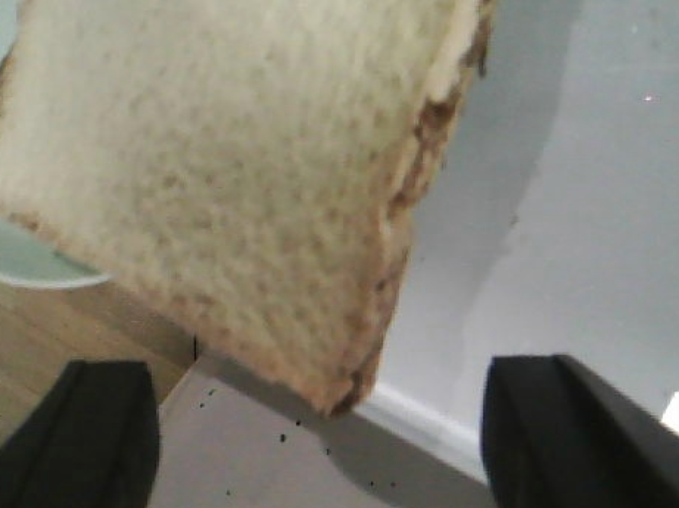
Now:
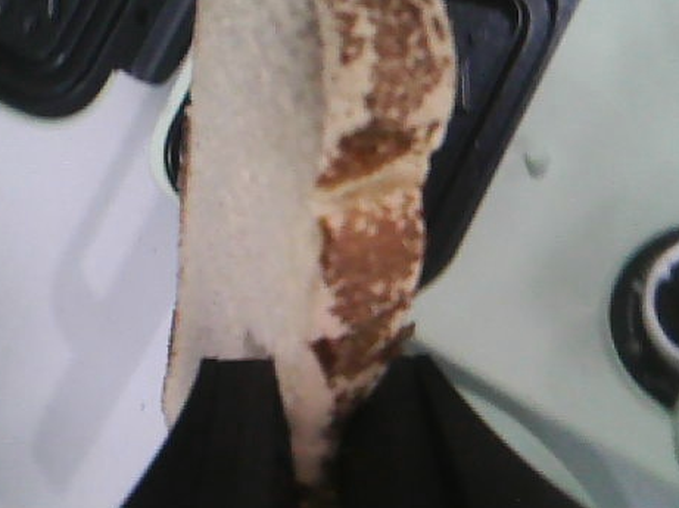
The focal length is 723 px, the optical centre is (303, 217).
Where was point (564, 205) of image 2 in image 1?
out of view
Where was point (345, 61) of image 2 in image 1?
moved
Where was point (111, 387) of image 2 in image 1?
out of view
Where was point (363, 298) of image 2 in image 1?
moved
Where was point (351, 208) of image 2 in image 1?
moved
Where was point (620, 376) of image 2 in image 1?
out of view
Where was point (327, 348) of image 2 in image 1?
moved
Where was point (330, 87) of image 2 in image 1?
moved
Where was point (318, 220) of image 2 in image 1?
moved
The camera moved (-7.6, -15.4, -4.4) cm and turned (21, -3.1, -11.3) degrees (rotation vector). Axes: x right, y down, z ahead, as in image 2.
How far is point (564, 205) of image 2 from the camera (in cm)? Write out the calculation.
Match in image 1: out of view, so can't triangulate
Estimated depth ≈ 21.9 cm
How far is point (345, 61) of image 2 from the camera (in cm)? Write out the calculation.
Match in image 1: it moved, so can't triangulate
Estimated depth ≈ 8.4 cm
